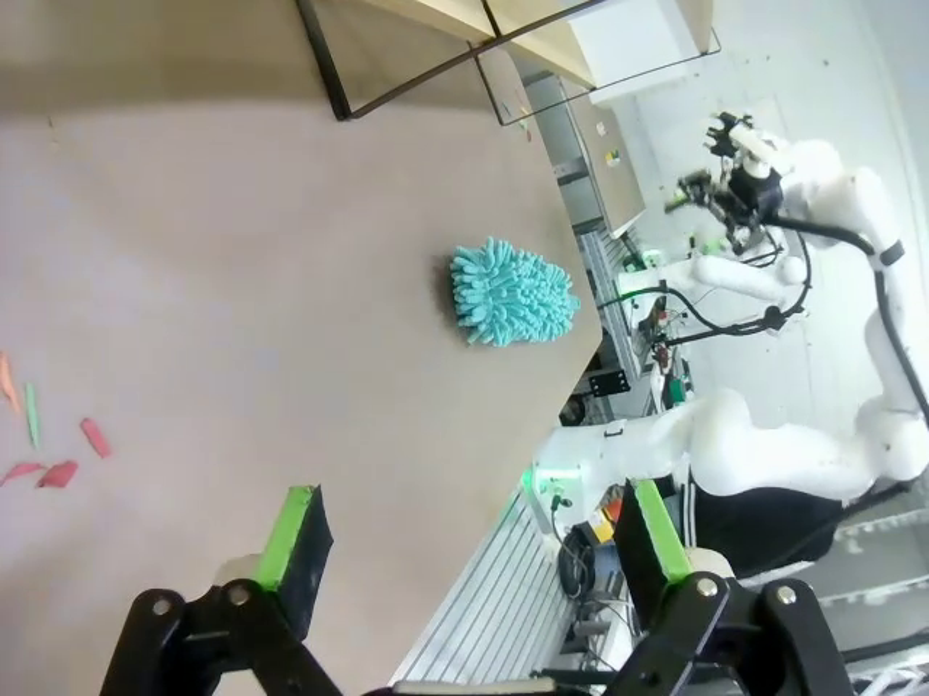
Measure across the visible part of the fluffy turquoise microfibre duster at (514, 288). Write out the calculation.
Real size ≈ 11.4 cm
Opposite edges: (509, 243), (521, 340)
Size in pixels = sqrt((521 - 509)^2 + (340 - 243)^2) = 98 px
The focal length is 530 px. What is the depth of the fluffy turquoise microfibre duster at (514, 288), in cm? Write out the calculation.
Distance = focal length * real size / size in pixels = 530 * 11.4 / 98 = 61.7 cm
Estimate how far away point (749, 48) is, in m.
1.77
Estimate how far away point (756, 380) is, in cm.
230.5
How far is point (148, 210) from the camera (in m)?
0.26
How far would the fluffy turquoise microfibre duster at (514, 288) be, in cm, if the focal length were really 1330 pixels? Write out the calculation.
Distance = focal length * real size / size in pixels = 1330 * 11.4 / 98 = 154.7 cm
